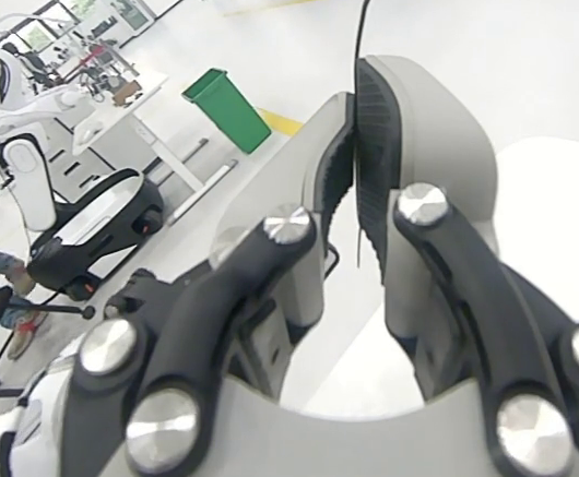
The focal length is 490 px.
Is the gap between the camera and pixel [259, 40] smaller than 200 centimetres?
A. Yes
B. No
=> B
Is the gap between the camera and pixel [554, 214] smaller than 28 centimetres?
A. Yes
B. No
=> B
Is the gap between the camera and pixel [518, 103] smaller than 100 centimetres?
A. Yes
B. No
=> B
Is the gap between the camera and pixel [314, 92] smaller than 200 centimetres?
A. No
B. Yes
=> A
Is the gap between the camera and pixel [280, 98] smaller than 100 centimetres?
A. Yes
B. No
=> B
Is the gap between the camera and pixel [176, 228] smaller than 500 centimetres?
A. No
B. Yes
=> B
